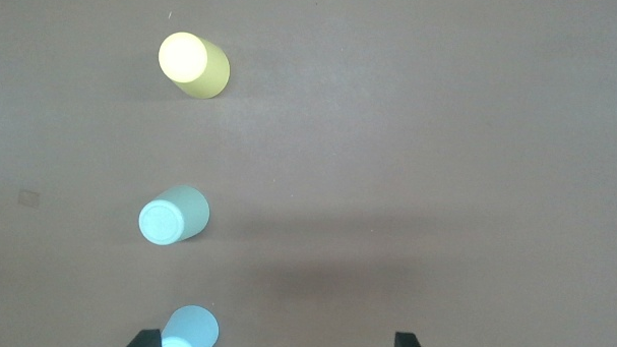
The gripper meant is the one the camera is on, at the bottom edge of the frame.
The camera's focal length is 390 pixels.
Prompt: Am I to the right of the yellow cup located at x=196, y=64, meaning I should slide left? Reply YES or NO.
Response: YES

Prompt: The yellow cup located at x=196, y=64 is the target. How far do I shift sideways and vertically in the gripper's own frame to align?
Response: 11.4 cm left; 17.8 cm up

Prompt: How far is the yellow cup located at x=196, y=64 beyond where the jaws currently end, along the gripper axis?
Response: 30.7 cm

